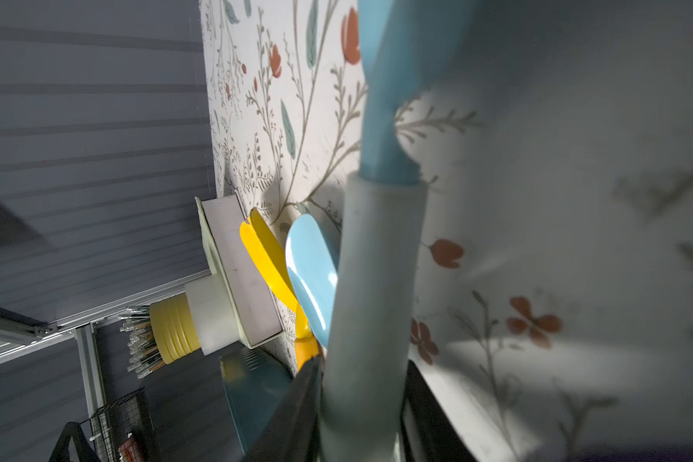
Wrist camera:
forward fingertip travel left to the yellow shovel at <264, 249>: 0.086 meters
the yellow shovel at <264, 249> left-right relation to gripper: Left
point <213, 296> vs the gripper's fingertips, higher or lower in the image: Higher
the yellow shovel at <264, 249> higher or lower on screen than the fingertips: Higher
